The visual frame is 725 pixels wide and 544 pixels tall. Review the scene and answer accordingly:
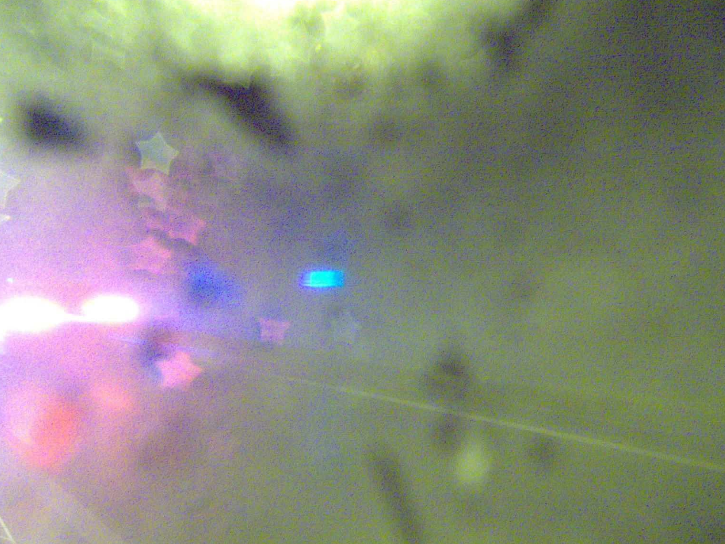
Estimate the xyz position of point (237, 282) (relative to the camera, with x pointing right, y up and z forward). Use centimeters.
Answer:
(-284, -23, 1092)

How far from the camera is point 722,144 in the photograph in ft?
16.2

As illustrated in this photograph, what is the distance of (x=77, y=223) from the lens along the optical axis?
17.6m

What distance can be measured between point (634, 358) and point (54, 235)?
2108 cm

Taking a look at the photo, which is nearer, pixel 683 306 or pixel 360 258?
pixel 683 306

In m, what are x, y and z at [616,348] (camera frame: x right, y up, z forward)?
(2.95, -0.86, 5.48)

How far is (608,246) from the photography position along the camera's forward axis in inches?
225

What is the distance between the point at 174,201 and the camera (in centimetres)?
1262

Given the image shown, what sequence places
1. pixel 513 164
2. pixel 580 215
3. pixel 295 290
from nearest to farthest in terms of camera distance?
pixel 580 215
pixel 513 164
pixel 295 290

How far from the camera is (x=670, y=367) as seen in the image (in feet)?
16.7

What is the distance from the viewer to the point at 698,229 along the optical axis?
5086mm

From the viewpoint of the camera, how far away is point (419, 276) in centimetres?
752

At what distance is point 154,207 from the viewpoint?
13.3m

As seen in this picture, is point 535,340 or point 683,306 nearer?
point 683,306

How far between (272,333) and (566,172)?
629 cm

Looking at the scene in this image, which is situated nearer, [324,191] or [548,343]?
[548,343]

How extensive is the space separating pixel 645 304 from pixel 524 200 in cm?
194

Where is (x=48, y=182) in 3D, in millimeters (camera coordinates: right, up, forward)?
(-10369, 2883, 15908)

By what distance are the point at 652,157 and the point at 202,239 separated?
992cm

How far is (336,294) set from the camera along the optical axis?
8.73 m

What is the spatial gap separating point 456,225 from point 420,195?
780 millimetres

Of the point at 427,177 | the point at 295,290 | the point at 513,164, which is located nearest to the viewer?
the point at 513,164

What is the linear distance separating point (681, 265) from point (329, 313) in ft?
18.2
